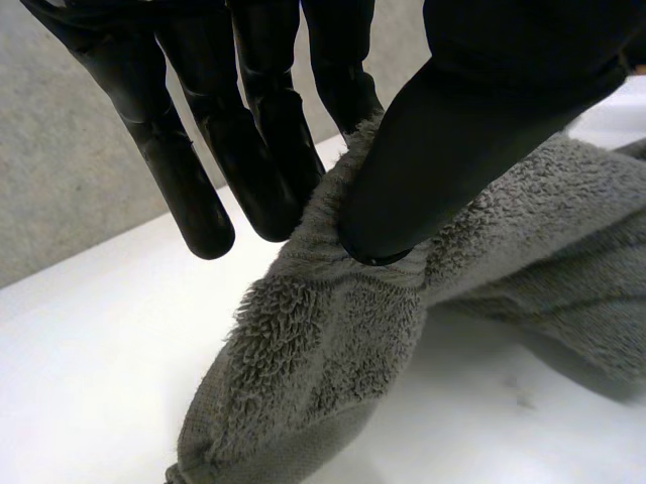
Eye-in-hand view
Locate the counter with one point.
(82, 344)

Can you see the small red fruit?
No

